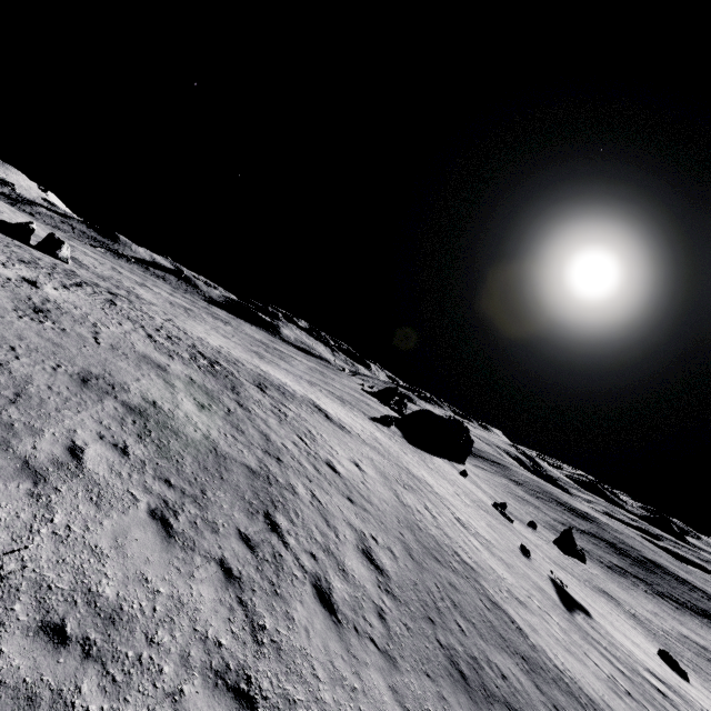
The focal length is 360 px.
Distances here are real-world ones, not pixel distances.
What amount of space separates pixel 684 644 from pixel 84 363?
64341mm

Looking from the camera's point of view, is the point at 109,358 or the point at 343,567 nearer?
the point at 343,567

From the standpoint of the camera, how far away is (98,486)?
23.4 feet

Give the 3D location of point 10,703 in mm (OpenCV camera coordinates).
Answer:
(-3720, 3756, 3834)

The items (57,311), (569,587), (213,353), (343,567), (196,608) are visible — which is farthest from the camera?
(569,587)

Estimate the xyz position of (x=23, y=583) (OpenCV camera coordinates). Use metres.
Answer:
(-4.51, 3.10, 4.83)

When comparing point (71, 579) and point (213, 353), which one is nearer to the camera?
point (71, 579)

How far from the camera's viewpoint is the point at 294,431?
1803cm

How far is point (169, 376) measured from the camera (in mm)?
15297

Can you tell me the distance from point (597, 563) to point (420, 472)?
49499 millimetres

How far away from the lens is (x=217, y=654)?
5.68 metres

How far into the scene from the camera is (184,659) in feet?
17.4

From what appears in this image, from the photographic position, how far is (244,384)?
69.7 ft

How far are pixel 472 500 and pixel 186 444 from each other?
1312 inches

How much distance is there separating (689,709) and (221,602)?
28.0 metres

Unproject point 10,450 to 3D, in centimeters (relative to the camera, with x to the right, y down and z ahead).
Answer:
(-635, 175, 655)

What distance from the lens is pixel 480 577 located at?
50.6ft

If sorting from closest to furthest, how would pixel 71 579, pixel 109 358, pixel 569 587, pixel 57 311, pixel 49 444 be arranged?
1. pixel 71 579
2. pixel 49 444
3. pixel 109 358
4. pixel 57 311
5. pixel 569 587

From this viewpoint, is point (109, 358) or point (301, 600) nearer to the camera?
point (301, 600)

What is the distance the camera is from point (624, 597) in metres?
47.2

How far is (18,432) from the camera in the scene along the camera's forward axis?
7062mm

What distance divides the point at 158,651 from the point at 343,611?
451 cm

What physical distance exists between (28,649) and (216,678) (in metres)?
2.51
